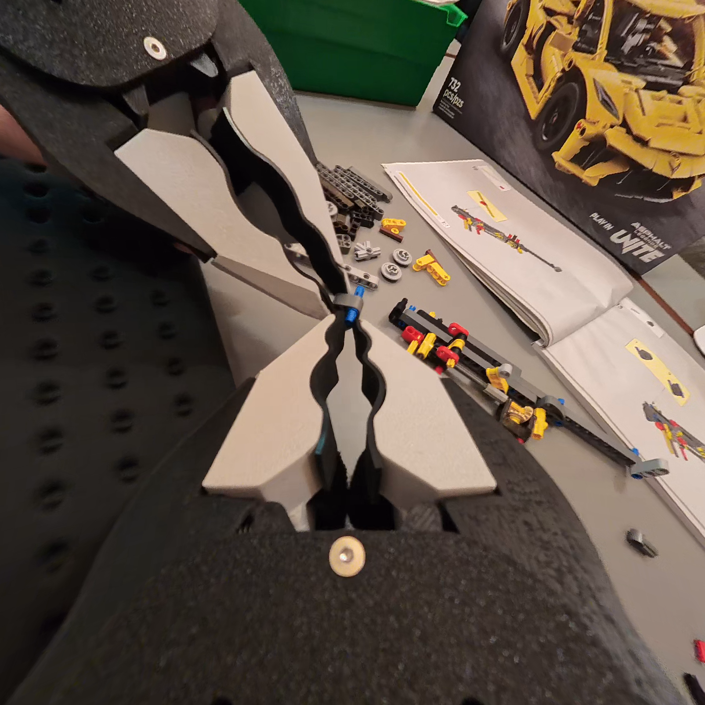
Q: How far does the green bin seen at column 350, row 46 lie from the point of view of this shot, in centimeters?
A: 34.2 centimeters
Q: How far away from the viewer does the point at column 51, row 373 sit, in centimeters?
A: 13.0 centimeters
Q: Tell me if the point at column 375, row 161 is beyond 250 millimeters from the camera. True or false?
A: true
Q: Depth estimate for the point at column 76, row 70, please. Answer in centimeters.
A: 8.4 centimeters
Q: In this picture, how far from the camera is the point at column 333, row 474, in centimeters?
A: 16.2 centimeters
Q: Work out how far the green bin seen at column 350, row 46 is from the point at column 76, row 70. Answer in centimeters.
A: 38.4 centimeters
